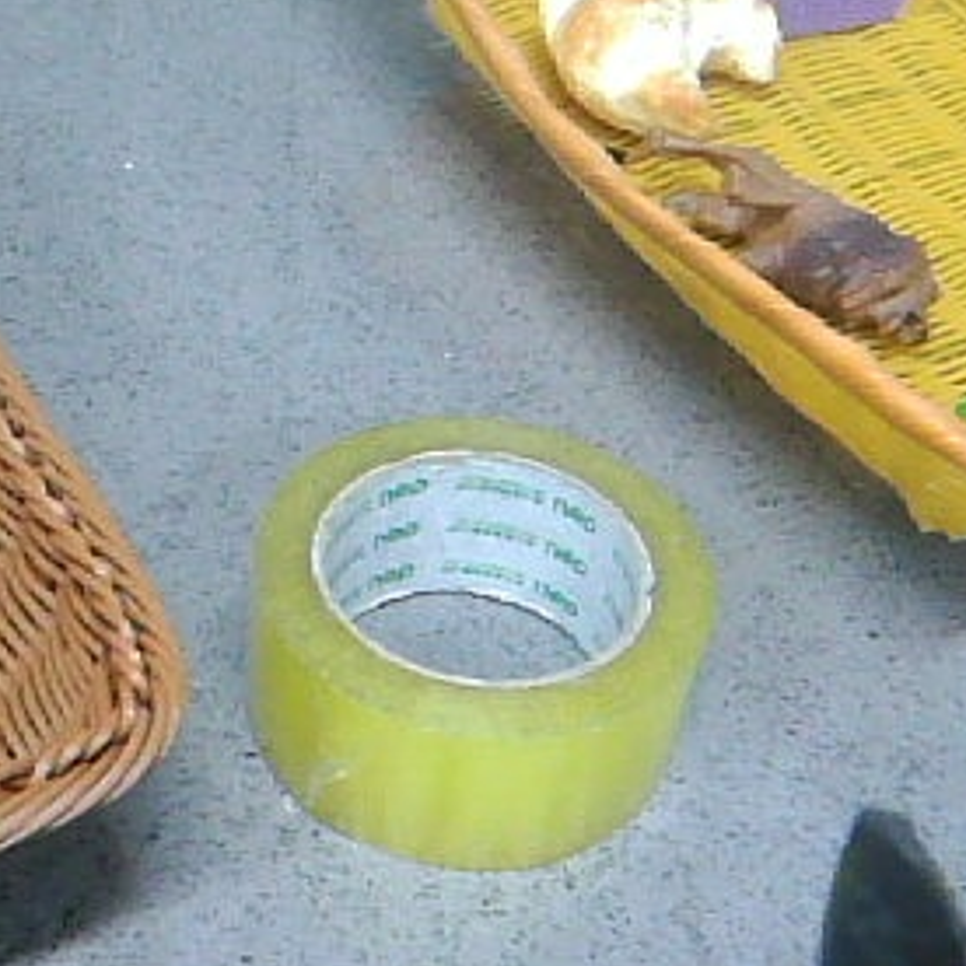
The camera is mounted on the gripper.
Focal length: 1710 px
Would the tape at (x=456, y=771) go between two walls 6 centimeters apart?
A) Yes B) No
B
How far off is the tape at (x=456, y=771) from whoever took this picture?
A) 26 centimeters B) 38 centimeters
B
